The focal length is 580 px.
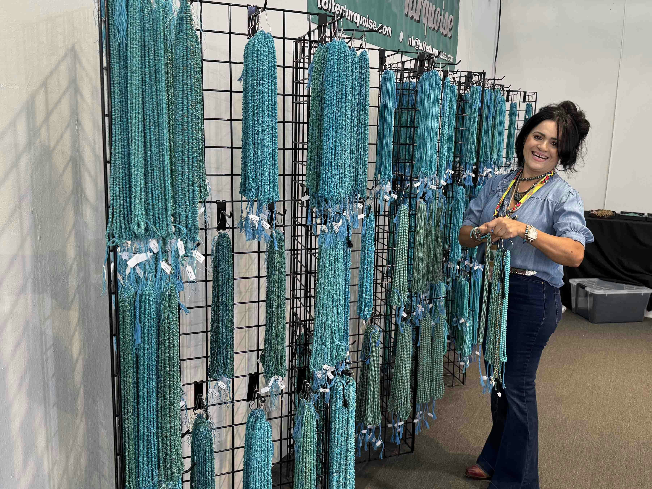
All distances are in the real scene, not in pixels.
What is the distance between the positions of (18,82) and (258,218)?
2.36 feet

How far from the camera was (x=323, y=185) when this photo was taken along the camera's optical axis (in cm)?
189

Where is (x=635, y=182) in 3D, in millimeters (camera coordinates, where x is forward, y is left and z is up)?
(6584, -3643, 729)

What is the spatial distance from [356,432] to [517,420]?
2.97 feet

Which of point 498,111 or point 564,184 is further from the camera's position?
point 498,111

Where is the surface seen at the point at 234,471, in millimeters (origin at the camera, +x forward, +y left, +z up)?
(2384, 372, -926)

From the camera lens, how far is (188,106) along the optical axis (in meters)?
1.55

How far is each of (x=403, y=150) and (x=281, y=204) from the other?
676 mm

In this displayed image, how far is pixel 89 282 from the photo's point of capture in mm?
1808

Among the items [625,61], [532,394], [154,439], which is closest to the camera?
[154,439]

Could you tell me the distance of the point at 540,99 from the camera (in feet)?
22.8

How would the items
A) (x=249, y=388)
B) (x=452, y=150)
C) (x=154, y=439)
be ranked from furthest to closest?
1. (x=452, y=150)
2. (x=249, y=388)
3. (x=154, y=439)

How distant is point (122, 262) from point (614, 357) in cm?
423

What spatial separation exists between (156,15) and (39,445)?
119 centimetres

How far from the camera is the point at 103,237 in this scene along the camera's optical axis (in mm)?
1854

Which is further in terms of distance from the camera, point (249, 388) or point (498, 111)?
point (498, 111)

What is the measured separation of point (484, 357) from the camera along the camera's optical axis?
2510mm

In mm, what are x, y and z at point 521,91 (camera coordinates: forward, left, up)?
(5359, -1851, 1449)

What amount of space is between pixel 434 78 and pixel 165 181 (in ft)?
4.95

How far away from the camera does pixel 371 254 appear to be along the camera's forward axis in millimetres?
2290

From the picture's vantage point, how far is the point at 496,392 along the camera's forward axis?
2.54m

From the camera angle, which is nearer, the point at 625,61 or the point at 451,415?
the point at 451,415

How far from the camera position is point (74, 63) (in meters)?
1.68
